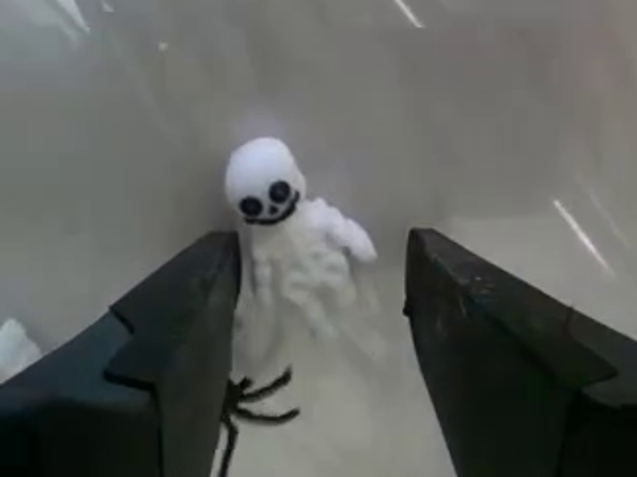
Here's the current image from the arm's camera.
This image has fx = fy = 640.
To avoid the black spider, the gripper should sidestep right.
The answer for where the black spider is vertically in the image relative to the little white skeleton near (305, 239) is down.
